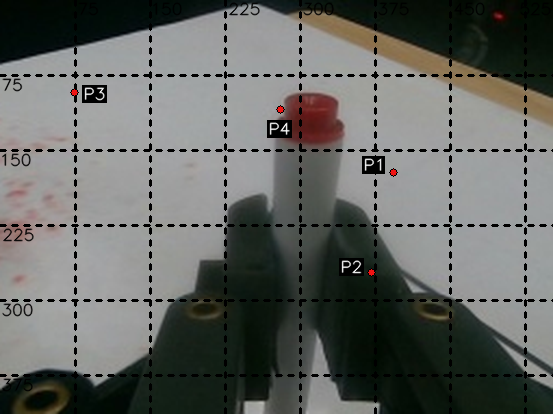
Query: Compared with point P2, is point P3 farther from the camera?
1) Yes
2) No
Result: 1
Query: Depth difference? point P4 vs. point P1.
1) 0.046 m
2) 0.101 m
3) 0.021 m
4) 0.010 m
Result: 1
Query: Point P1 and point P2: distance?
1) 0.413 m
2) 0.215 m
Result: 2
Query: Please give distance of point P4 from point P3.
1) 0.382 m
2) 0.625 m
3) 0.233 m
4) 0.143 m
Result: 4
